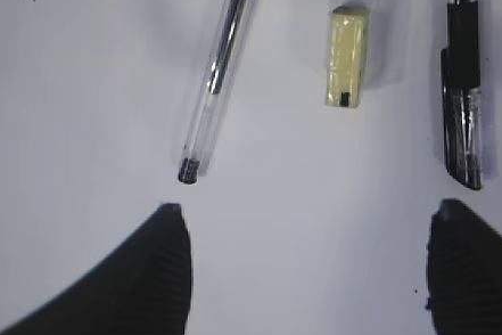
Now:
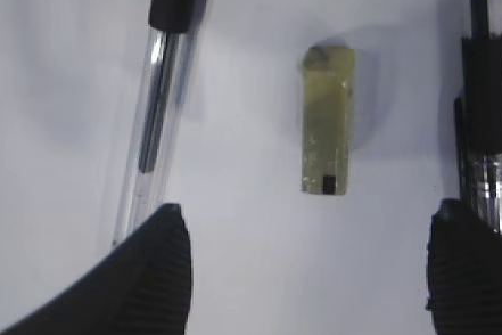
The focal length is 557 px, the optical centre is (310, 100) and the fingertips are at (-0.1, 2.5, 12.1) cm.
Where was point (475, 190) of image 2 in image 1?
[454, 119]
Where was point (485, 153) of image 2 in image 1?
[462, 88]
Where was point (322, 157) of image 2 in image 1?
[341, 79]
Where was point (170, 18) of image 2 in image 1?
out of view
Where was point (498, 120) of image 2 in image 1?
[472, 63]
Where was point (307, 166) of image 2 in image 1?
[330, 86]
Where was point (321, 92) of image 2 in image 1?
[343, 30]
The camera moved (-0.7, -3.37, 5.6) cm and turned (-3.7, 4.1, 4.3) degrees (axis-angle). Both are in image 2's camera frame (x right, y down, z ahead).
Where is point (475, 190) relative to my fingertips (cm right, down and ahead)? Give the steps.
Match in image 1: (454, 119)
Lens distortion: small
Without the rotation = (454, 119) rotated by (3.7, -4.1, -4.3) degrees = (412, 74)
Disparity in y = 74 − 190 = -116 px
Pixels from centre = 74 − 100 = -26 px
Depth = (focal length × move down − pixels from centre × move ahead) ÷ disparity = (557 × (-3.37) − (-26) × 5.6) ÷ (-116) = (-1877.09 − (-145.6)) ÷ (-116) = -1731.49 ÷ (-116) = 14.9 cm
Right of the camera = (x − centre x) × depth ÷ focal length = (475 − 310) × 14.9 ÷ 557 = 4.4 cm
Down from the camera = (y − centre y) × depth ÷ focal length = (190 − 100) × 14.9 ÷ 557 = 2.4 cm
From the fingertips = (right, down, depth) − fingertips = (4.4, 2.4, 14.9) − (-0.1, 2.5, 12.1) = (4.5, -0.1, 2.8) cm
If I closed now, would that point be between the fingertips? no
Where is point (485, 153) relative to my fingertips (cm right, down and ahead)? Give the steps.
Match in image 1: (462, 88)
Lens distortion: small
Without the rotation = (462, 88) rotated by (3.7, -4.1, -4.3) degrees = (418, 43)
Disparity in y = 43 − 153 = -110 px
Pixels from centre = 43 − 100 = -57 px
Depth = (focal length × move down − pixels from centre × move ahead) ÷ disparity = (557 × (-3.37) − (-57) × 5.6) ÷ (-110) = (-1877.09 − (-319.2)) ÷ (-110) = -1557.89 ÷ (-110) = 14.2 cm
Right of the camera = (x − centre x) × depth ÷ focal length = (485 − 310) × 14.2 ÷ 557 = 4.5 cm
Down from the camera = (y − centre y) × depth ÷ focal length = (153 − 100) × 14.2 ÷ 557 = 1.4 cm
From the fingertips = (right, down, depth) − fingertips = (4.5, 1.4, 14.2) − (-0.1, 2.5, 12.1) = (4.6, -1.1, 2.1) cm
If I closed now, would that point be between the fingertips? no
